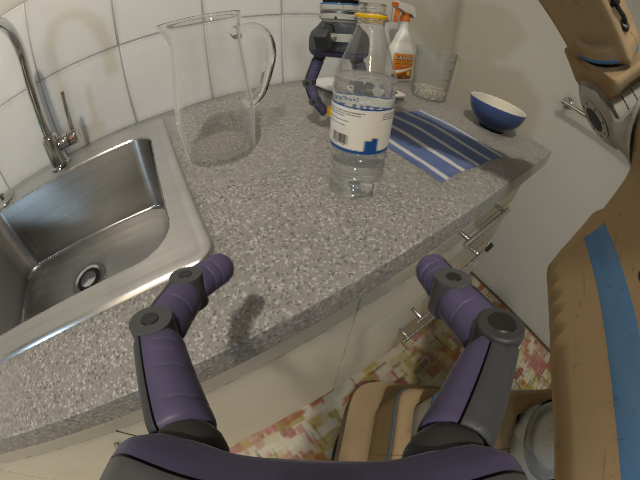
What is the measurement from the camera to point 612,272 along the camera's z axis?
0.140 metres

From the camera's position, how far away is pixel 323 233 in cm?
27.6

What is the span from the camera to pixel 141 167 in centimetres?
49.3

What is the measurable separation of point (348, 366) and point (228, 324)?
58.3 centimetres

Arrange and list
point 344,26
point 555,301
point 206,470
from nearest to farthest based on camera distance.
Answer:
point 206,470, point 555,301, point 344,26

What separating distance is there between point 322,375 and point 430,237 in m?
0.463

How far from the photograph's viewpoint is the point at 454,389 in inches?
2.23

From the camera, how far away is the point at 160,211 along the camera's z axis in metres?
0.552

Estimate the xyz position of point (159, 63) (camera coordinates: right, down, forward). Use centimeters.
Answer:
(-36.7, -40.4, 46.1)

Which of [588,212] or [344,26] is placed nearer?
[344,26]

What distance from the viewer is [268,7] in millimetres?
503

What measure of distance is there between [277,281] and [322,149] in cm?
24.2

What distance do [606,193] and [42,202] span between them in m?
1.685

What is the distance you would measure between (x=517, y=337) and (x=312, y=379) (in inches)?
22.89

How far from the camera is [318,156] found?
38.3 cm

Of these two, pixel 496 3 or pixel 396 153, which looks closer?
pixel 396 153

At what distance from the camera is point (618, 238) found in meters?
0.142

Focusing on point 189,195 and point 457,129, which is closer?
point 189,195

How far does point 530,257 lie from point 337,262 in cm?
124.0

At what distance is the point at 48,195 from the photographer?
1.235ft

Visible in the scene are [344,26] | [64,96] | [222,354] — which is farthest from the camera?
[64,96]

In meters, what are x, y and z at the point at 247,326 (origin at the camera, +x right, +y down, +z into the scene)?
(-0.057, 0.068, 0.203)

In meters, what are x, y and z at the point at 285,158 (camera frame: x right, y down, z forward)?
(-0.049, -0.116, 0.377)
